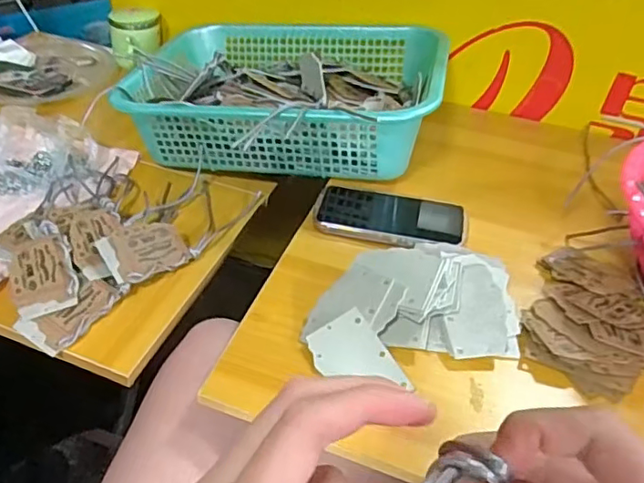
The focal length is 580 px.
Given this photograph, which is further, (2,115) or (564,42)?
(564,42)

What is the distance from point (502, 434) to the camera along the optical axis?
0.193 meters

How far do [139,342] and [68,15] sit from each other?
172.3 cm

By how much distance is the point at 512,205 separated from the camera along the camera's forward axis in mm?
692

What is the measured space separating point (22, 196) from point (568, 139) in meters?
0.720

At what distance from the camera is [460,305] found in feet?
1.695

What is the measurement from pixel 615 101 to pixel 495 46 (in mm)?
178

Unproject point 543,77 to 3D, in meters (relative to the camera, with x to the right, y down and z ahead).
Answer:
(0.309, -0.229, 0.843)

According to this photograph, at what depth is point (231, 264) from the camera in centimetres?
89.1

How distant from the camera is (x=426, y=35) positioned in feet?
2.748

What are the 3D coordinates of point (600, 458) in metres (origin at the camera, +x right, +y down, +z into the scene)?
(0.083, 0.065, 0.182)

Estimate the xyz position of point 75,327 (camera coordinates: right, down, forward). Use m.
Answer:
(-0.226, 0.079, 0.522)

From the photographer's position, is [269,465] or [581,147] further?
[581,147]

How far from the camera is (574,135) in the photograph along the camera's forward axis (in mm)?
845

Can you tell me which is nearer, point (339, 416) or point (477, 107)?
point (339, 416)

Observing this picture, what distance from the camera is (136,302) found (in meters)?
0.562

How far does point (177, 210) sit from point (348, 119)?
0.228 meters

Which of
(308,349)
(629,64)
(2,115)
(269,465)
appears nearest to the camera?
(269,465)

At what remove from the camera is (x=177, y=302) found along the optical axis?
0.573 meters

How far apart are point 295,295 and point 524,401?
0.699 feet

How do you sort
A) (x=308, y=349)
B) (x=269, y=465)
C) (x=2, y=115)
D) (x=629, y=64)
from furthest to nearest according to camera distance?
(x=629, y=64) > (x=2, y=115) > (x=308, y=349) > (x=269, y=465)

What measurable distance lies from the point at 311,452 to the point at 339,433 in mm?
11

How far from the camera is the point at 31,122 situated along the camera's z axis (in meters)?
0.750
